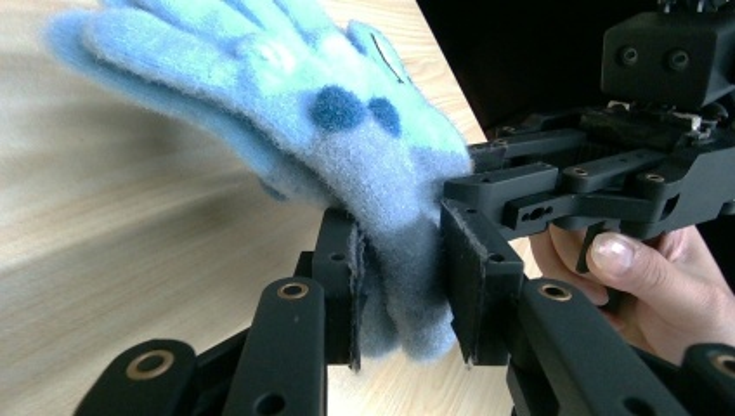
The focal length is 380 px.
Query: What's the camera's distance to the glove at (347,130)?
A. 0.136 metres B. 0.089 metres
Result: B
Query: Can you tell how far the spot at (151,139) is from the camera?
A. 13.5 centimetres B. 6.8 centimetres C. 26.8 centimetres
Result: A
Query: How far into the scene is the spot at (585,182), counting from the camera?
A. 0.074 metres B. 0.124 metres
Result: B
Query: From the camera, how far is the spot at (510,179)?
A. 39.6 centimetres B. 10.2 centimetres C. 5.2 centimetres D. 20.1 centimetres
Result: B
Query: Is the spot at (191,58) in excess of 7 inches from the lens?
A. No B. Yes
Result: A
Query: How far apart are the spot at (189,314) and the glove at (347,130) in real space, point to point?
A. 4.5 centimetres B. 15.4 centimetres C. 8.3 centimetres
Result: C
